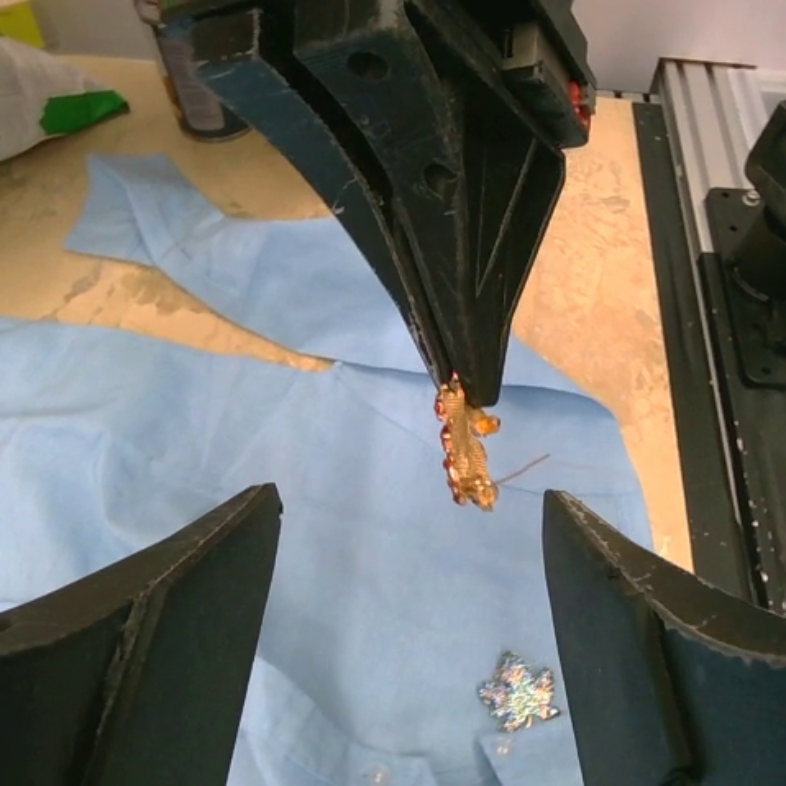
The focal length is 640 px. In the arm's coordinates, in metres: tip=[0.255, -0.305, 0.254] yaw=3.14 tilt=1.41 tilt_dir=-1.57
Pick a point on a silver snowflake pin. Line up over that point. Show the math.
Silver snowflake pin: at (517, 693)
Where the gripper would land: (426, 672)
Offset right in the image ≈ 0.050 m
Offset up in the image ≈ -0.010 m
Image right, in the arm's axes = (cos(yaw), sin(yaw)) = (cos(3.14), sin(3.14)) = (-1.000, 0.002)
Image up, in the arm's axes = (-sin(yaw), cos(yaw)) = (-0.002, -1.000)
Move = offset right * image right + offset up * image up = 0.050 * (-1.000, 0.002) + (-0.010) * (-0.002, -1.000) = (-0.050, 0.010) m
Goal = tip + move = (0.255, -0.305) + (-0.050, 0.010) = (0.205, -0.295) m
Distance to move = sqrt((-0.050)^2 + 0.010^2) = 0.051 m
Lined up before the move (within 0.02 m)? 0.051 >= 0.02, so no
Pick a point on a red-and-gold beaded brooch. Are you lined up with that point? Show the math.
Red-and-gold beaded brooch: at (468, 453)
Where the gripper would land: (426, 672)
Offset right in the image ≈ 0.016 m
Offset up in the image ≈ 0.025 m
Image right, in the arm's axes = (cos(yaw), sin(yaw)) = (cos(3.14), sin(3.14)) = (-1.000, 0.002)
Image up, in the arm's axes = (-sin(yaw), cos(yaw)) = (-0.002, -1.000)
Move = offset right * image right + offset up * image up = 0.016 * (-1.000, 0.002) + 0.025 * (-0.002, -1.000) = (-0.016, -0.025) m
Goal = tip + move = (0.255, -0.305) + (-0.016, -0.025) = (0.239, -0.330) m
Distance to move = sqrt((-0.016)^2 + (-0.025)^2) = 0.030 m
Lined up (within 0.02 m)? 0.030 >= 0.02, so no
